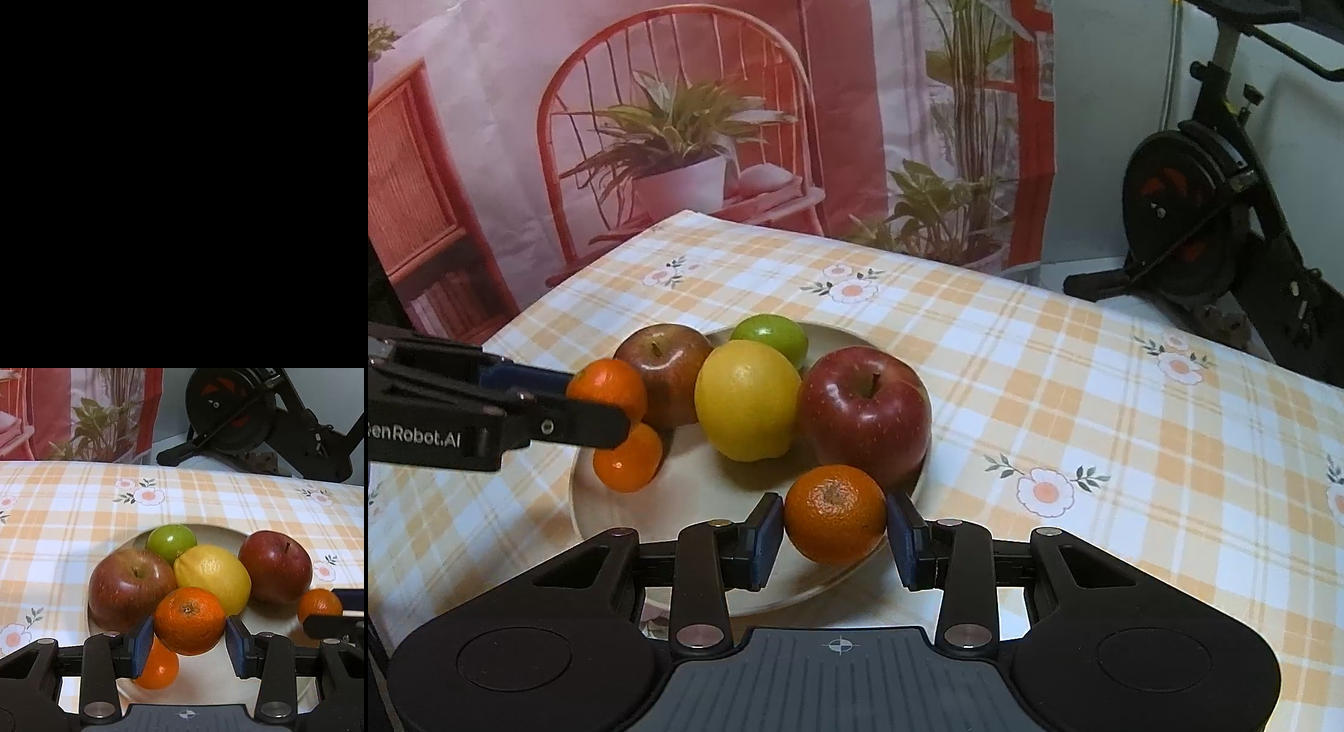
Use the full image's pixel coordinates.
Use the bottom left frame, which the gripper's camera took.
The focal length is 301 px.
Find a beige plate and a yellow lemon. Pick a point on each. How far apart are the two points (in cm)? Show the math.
Beige plate: pixel (218, 684), depth ≈ 20.9 cm
Yellow lemon: pixel (214, 576), depth ≈ 21.5 cm
Offset across the image ≈ 8.2 cm
Depth offset = 21.5 - 20.9 = 0.6 cm
Distance = √(offset across the image² + depth offset²) = √(8.2² + 0.6²) = 8.2 cm
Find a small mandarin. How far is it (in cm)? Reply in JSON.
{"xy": [160, 670], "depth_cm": 18.4}
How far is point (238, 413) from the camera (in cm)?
120.5
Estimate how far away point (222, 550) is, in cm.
23.0
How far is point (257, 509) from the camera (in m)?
0.381
